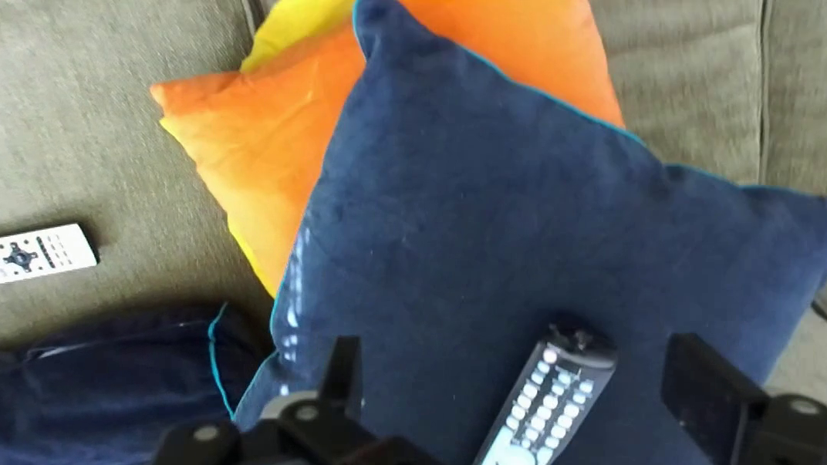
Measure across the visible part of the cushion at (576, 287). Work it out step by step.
True size ≈ 36.1 cm
Edges: (307, 209), (781, 348)
Size in the image = √((781 - 307)² + (348 - 209)²) = 494 px
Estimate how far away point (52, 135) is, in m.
0.601
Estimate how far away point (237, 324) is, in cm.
66.8
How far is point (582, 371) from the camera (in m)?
0.348
